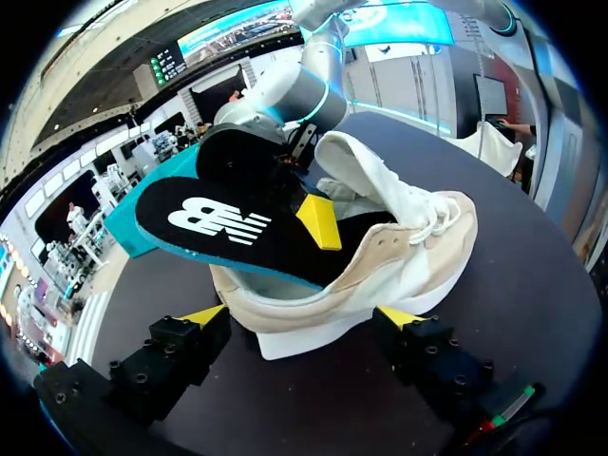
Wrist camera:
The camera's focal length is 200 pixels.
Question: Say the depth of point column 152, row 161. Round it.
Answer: 515 centimeters

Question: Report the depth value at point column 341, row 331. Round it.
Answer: 17 centimeters

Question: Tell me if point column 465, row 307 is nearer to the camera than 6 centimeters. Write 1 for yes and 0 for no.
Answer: 0

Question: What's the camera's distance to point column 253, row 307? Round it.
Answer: 13 centimeters

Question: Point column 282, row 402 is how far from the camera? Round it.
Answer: 13 centimeters

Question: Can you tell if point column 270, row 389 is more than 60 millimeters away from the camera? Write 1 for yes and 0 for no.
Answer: 1

